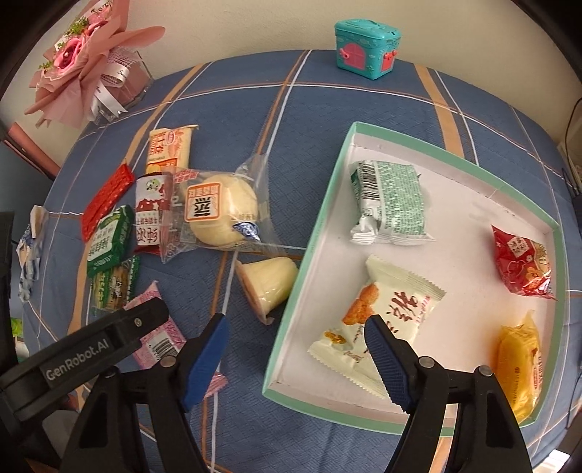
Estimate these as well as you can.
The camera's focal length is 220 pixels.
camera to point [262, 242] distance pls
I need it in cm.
16.7 cm.

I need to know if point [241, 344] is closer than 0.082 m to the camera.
No

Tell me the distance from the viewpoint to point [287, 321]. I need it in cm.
It's 13.4 cm away.

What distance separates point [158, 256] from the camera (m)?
0.187 m or so.

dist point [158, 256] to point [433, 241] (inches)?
About 9.8 in.

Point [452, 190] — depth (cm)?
Around 17.2 cm.

